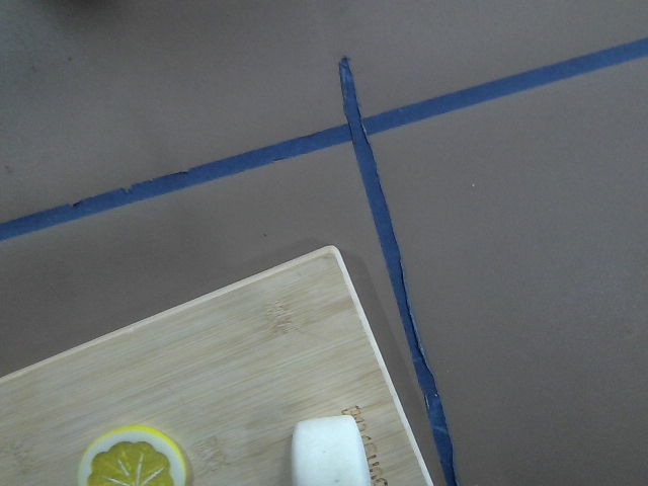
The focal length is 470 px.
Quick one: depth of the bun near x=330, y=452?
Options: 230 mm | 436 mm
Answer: 230 mm
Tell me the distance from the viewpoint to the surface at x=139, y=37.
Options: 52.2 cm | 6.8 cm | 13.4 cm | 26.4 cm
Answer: 26.4 cm
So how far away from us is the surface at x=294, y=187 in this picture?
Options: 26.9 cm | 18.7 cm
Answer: 26.9 cm
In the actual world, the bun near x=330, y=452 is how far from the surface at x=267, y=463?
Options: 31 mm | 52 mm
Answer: 52 mm
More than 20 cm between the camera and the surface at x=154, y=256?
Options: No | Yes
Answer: Yes
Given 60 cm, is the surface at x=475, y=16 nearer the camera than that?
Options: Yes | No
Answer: Yes
